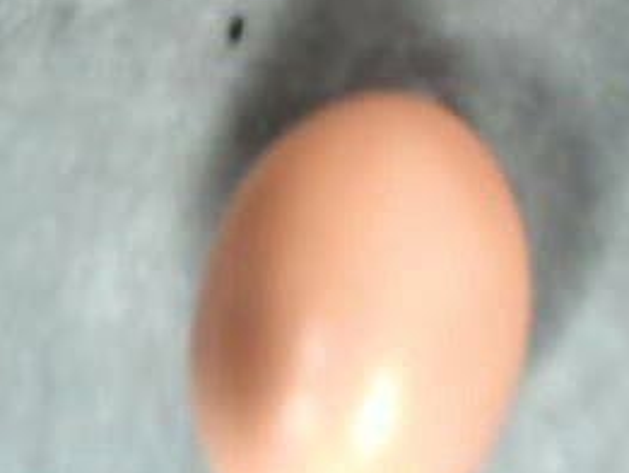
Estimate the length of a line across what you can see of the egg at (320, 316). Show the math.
Physical span ≈ 4.2 cm
Opposite edges: (200, 286), (520, 367)
Apparent span = √((520 - 200)² + (367 - 286)²) = 330 px
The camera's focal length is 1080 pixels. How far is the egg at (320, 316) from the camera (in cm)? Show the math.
Depth = focal length · physical span / apparent span = 1080 · 4.2 / 330 = 13.7 cm
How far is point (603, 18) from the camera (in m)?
0.16
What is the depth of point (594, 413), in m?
0.16
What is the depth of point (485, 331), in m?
0.13
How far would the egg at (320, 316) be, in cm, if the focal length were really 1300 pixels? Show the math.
Depth = focal length · physical span / apparent span = 1300 · 4.2 / 330 = 16.5 cm
